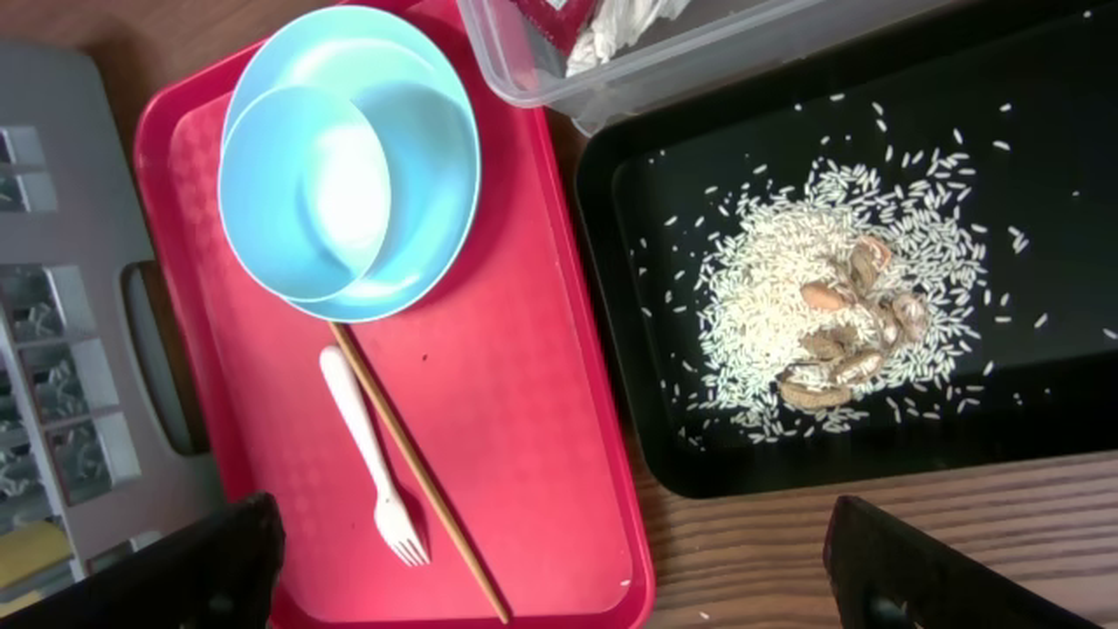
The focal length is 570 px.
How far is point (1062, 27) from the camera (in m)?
0.239
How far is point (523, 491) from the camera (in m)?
0.349
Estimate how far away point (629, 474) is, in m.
0.314
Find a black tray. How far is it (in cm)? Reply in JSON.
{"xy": [1022, 53], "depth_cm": 24.4}
